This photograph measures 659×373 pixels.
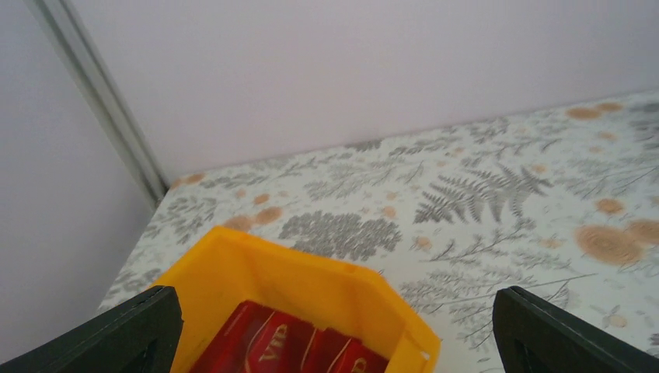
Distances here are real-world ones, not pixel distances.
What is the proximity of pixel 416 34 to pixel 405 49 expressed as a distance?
0.022 m

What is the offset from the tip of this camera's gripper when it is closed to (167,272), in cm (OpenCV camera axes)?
(-11.7, 2.7, 14.0)

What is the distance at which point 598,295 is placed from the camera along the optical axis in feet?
0.813

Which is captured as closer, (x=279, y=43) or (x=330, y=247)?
(x=330, y=247)

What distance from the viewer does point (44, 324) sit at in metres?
0.309

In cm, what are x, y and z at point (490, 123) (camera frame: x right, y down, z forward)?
(23.4, -9.1, 49.1)

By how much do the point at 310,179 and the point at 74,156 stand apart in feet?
0.902

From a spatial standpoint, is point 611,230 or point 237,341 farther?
point 611,230

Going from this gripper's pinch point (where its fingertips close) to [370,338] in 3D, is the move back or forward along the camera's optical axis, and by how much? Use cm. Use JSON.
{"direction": "forward", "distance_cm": 13.6}

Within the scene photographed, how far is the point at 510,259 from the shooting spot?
0.288 metres

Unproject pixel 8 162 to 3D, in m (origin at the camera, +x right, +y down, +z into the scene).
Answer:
(-0.292, -0.021, 0.302)

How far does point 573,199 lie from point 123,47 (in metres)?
0.546

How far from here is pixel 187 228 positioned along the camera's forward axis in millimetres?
406

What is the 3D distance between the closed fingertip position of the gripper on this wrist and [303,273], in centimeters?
13.7

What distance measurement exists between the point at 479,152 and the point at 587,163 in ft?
0.376

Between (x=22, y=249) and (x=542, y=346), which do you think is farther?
(x=22, y=249)

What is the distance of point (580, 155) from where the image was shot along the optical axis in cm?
39.0

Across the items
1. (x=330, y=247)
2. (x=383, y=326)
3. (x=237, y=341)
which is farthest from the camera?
(x=330, y=247)

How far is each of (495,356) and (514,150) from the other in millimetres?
281

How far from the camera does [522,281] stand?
26.9 centimetres

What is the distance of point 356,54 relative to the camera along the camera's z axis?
0.443 metres

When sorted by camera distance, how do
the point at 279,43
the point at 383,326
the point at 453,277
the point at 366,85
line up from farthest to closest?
the point at 366,85 → the point at 279,43 → the point at 453,277 → the point at 383,326

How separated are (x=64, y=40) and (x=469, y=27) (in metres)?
0.494

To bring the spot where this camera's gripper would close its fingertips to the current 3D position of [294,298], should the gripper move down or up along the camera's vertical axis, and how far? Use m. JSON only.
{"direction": "down", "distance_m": 0.050}

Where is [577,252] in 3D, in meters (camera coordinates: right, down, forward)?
(0.209, 0.057, 0.283)

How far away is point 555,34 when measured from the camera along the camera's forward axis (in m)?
0.443

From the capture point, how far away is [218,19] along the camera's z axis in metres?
0.411
